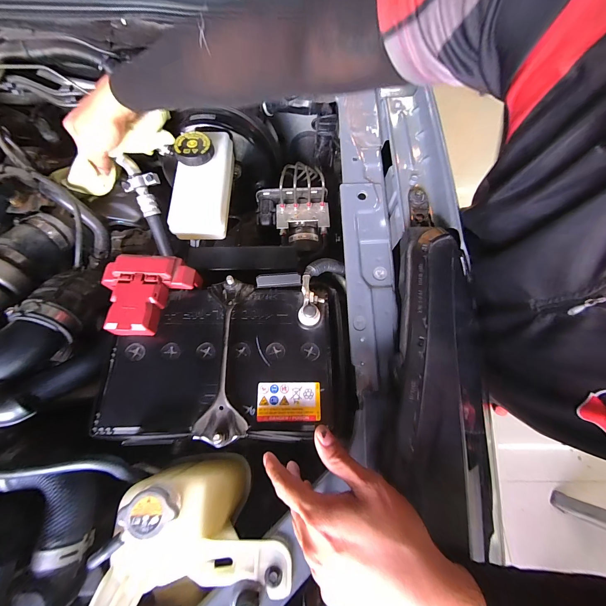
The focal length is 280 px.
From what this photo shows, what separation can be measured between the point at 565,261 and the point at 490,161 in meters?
0.458

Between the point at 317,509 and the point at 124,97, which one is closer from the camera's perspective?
the point at 317,509

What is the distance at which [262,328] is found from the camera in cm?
34.3

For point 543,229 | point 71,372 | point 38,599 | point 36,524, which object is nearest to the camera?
point 543,229

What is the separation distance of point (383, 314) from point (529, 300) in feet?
0.481

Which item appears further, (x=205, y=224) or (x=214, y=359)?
(x=205, y=224)

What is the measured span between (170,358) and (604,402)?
0.396 m

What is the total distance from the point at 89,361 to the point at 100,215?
12.67 inches

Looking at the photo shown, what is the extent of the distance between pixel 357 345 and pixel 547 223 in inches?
8.39

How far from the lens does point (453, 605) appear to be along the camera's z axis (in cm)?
17.5

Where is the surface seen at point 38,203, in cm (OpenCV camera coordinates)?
(-44.0, -16.6, 46.6)

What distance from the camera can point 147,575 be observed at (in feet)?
0.934

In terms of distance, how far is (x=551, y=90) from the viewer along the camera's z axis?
0.165m

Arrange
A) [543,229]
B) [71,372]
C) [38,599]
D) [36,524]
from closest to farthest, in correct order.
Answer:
[543,229], [38,599], [36,524], [71,372]

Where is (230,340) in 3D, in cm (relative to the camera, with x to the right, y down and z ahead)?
(-8.6, 4.5, 33.4)

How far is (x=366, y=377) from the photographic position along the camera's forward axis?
1.099ft

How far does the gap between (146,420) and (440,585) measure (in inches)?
11.40

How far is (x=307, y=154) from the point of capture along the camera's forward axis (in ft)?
2.265

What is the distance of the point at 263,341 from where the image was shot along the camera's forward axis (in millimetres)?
338

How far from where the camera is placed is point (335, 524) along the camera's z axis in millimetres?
203

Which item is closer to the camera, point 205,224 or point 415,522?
point 415,522

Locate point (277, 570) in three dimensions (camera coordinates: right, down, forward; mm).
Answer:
(-25, 269, 281)

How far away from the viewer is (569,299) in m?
0.206
